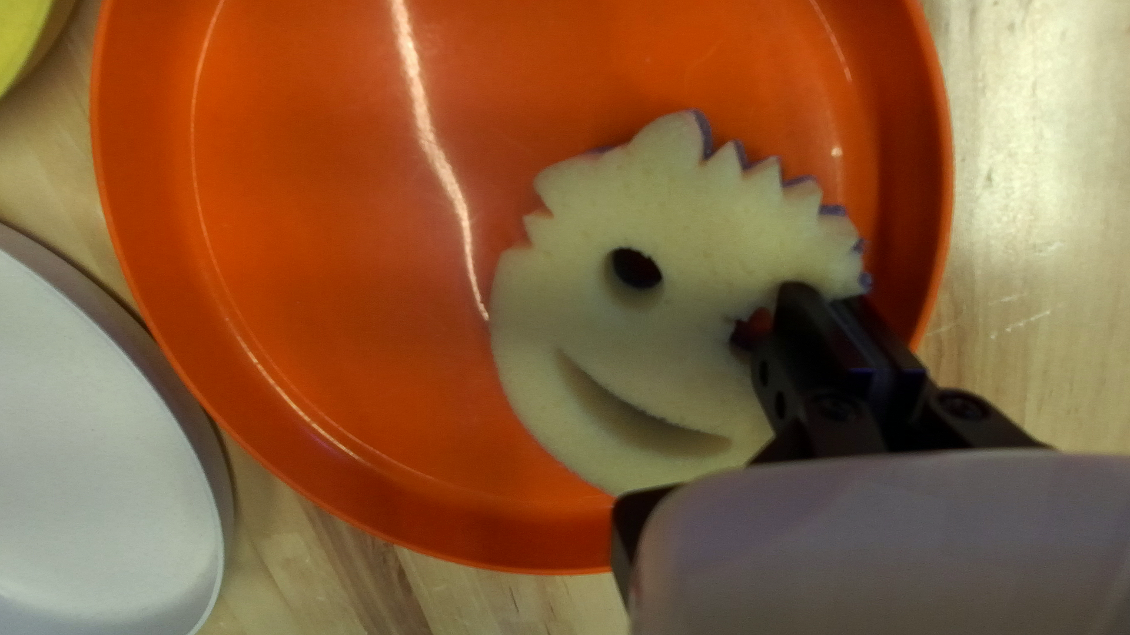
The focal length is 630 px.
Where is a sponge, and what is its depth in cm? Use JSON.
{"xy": [695, 224], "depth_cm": 15.0}
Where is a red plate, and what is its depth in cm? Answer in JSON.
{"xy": [318, 176], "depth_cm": 20.5}
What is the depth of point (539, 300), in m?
0.17
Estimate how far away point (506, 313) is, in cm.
17.6
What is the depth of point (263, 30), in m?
0.19
